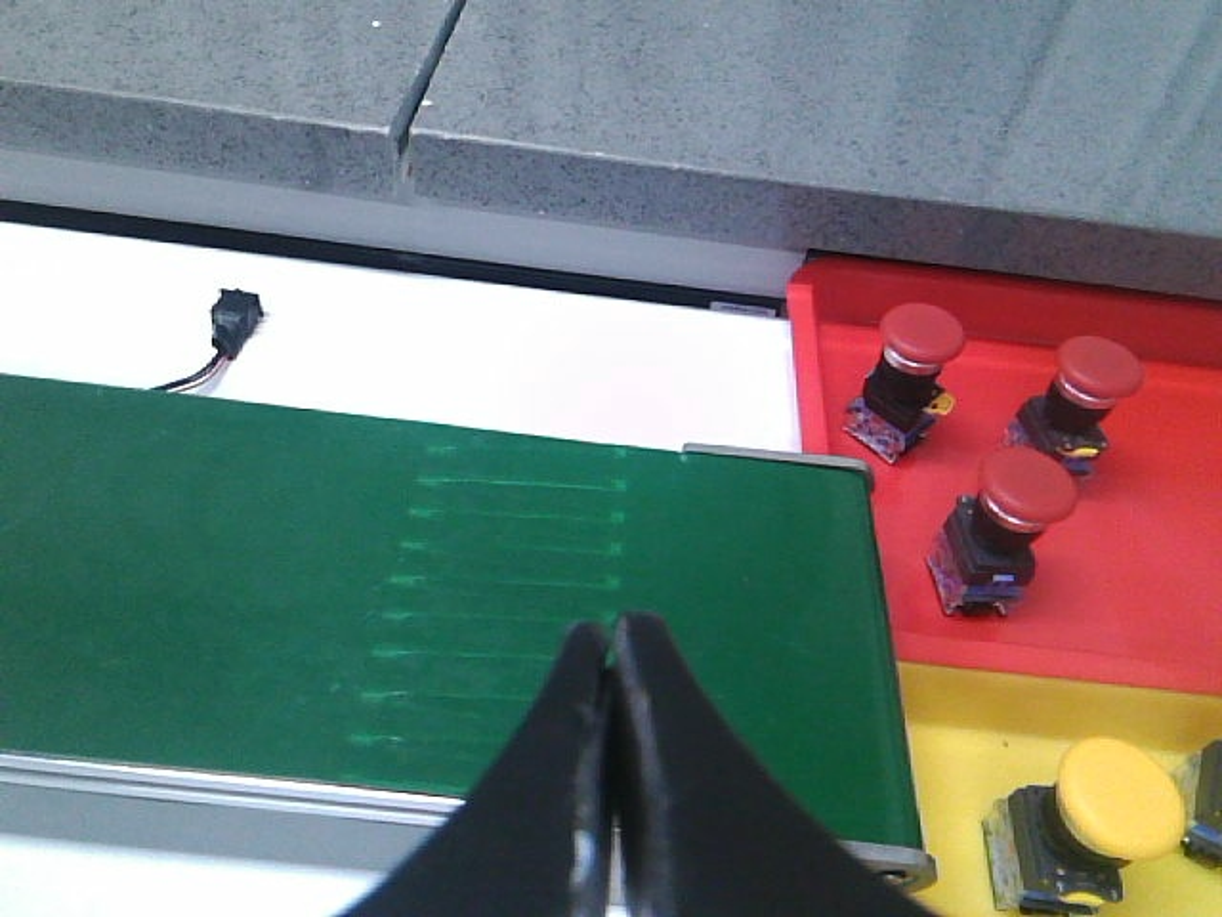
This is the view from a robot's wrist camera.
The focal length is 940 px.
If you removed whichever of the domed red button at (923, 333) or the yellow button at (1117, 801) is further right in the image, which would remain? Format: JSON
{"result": "the domed red button"}
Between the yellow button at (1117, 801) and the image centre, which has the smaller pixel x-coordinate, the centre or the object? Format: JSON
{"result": "the centre"}
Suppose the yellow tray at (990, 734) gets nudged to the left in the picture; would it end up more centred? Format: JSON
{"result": "yes"}
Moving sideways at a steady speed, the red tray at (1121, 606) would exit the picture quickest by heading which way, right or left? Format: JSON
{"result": "right"}
